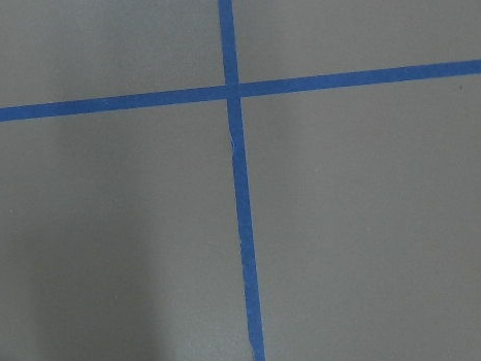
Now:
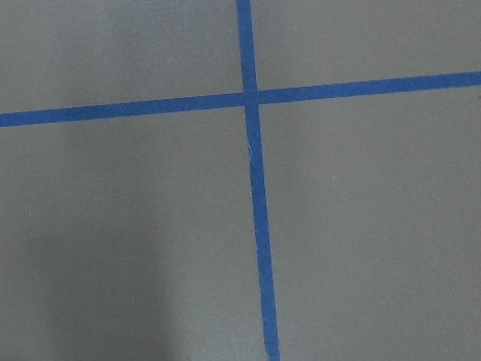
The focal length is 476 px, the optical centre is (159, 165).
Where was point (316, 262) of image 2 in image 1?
[299, 254]
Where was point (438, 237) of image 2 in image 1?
[421, 228]
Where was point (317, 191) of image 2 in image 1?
[300, 183]
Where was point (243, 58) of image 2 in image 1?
[224, 51]
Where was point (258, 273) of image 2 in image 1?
[242, 266]
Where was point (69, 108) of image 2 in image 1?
[51, 103]
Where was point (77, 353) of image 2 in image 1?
[62, 348]
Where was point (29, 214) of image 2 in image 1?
[12, 210]
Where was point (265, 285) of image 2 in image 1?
[249, 278]
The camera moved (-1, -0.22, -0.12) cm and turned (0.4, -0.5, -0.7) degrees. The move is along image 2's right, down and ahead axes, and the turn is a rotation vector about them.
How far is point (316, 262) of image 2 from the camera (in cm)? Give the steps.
Match in image 1: (299, 254)
Lens distortion: small
With the camera's turn undone = (299, 254) rotated by (-0.4, 0.5, 0.7) degrees = (303, 259)
Disparity in x = 303 - 316 = -13 px
Pixels from centre = 303 - 159 = 144 px
Depth = (focal length * move right - pixels from centre * move ahead) / disparity = (476 * (-1) - 144 * (-0.12)) / (-13) = (-476 - (-17.28)) / (-13) = -458.72 / (-13) = 35.3 cm
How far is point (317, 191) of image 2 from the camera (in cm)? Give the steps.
Match in image 1: (300, 183)
Lens distortion: small
With the camera's turn undone = (300, 183) rotated by (-0.4, 0.5, 0.7) degrees = (304, 188)
Disparity in x = 304 - 317 = -13 px
Pixels from centre = 304 - 159 = 145 px
Depth = (focal length * move right - pixels from centre * move ahead) / disparity = (476 * (-1) - 145 * (-0.12)) / (-13) = (-476 - (-17.4)) / (-13) = -458.6 / (-13) = 35.3 cm
